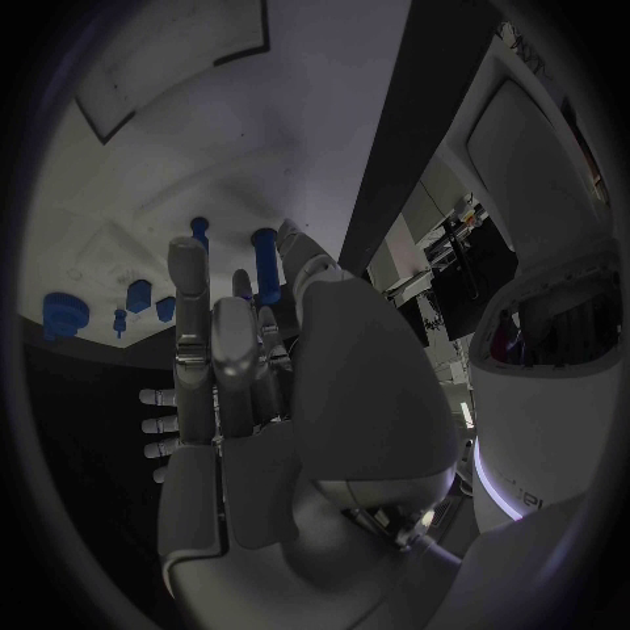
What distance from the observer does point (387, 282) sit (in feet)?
4.571

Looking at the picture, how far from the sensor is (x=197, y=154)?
66 millimetres

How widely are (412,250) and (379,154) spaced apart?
5.211 feet

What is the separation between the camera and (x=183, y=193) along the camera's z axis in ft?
0.250

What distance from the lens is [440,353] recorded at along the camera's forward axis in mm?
3168

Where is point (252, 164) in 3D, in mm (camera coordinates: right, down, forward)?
(-32, -67, 82)

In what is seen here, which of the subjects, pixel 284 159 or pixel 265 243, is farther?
pixel 265 243

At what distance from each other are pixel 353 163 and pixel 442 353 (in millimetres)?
4111

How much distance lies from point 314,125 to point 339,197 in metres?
0.062

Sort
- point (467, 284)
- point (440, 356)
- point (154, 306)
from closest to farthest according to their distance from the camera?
point (154, 306) → point (467, 284) → point (440, 356)

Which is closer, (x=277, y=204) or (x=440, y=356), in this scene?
(x=277, y=204)

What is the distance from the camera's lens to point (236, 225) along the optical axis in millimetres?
115

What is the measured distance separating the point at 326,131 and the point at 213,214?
0.265 ft

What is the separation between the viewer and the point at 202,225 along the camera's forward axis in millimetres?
95

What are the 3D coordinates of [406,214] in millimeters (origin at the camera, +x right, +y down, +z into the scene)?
(610, -510, 965)

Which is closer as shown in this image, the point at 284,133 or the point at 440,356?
the point at 284,133

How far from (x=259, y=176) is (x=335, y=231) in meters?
0.103

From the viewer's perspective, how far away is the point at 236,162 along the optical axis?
7.8 cm

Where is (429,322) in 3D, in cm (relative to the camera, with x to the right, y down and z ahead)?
(265.4, 13.7, 341.9)

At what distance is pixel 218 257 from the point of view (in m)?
0.138

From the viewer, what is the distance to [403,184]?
0.460 ft

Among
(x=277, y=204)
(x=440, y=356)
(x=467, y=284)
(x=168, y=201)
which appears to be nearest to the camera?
(x=168, y=201)

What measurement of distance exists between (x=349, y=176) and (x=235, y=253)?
0.351 feet
